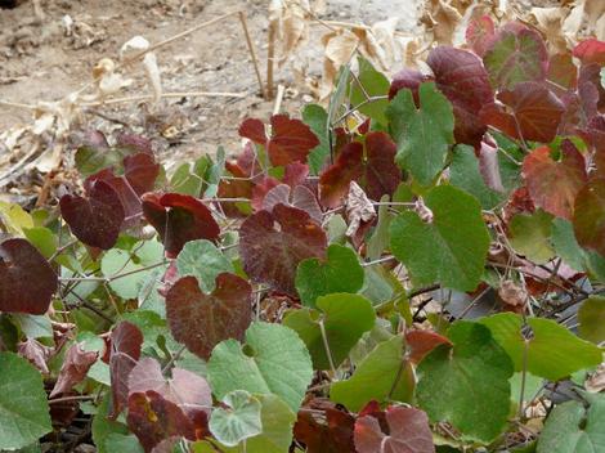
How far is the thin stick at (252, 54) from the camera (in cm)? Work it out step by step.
Endpoints: (240, 10), (264, 97)
True size ≈ 25.8 cm
Size in pixels = √((264 − 240)² + (97 − 10)²) = 90 px
Focal length ≈ 1850 px
Depth = focal length × true size / size in pixels = 1850 × 25.8 / 90 = 530.3 cm
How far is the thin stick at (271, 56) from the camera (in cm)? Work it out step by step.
Endpoints: (272, 21), (269, 100)
True size ≈ 22.4 cm
Size in pixels = √((272 − 269)² + (100 − 21)²) = 79 px
Depth = focal length × true size / size in pixels = 1850 × 22.4 / 79 = 524.6 cm
